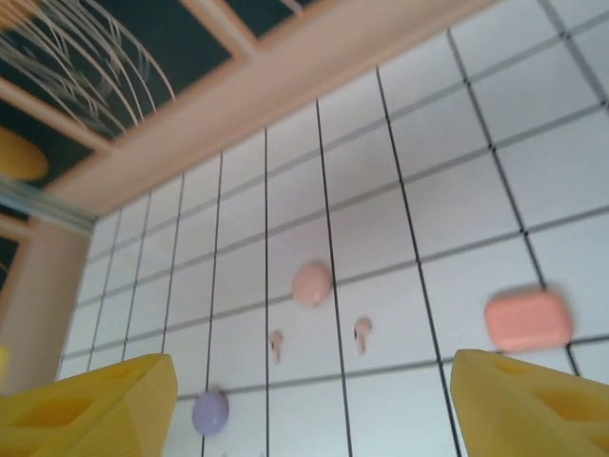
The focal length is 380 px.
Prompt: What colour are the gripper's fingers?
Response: The gripper's fingers are yellow.

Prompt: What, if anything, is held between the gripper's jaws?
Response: The gripper isn't holding anything.

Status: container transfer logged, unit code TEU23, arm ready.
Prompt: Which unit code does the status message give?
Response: TEU23

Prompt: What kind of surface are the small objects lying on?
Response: White tiles with dark grout lines

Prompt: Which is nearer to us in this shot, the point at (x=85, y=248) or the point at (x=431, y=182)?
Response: point at (x=431, y=182)

